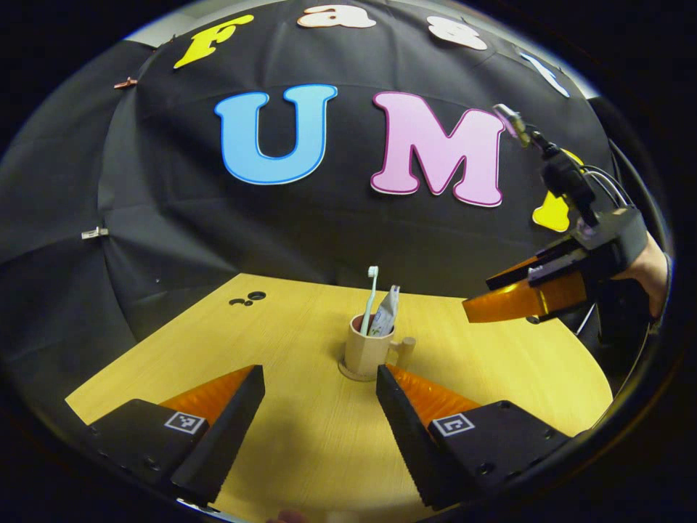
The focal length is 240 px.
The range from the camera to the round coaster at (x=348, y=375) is 37.2 centimetres.
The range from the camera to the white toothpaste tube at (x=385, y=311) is 36.8 centimetres.
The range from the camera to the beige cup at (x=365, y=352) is 34.8 centimetres.
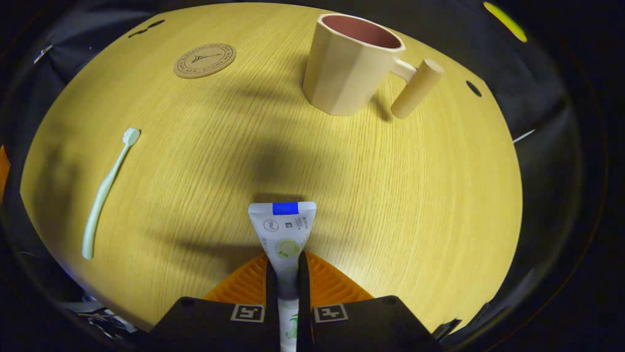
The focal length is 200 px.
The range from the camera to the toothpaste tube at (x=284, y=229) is 12.3 centimetres.
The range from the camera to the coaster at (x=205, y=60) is 19.6 centimetres.
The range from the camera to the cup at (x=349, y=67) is 13.2 centimetres.
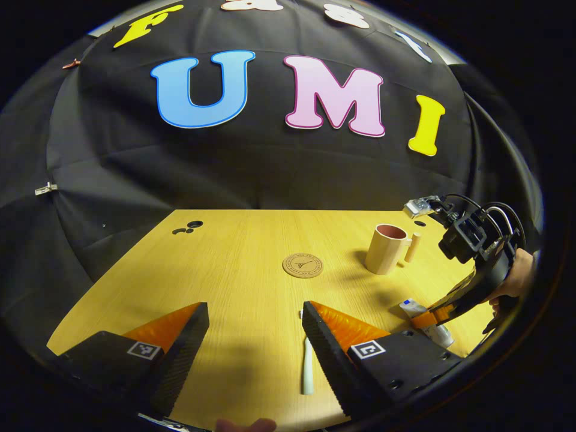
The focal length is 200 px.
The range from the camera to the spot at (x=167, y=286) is 30.4 centimetres.
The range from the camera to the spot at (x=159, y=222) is 62.9 centimetres.
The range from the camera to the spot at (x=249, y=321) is 26.5 centimetres.
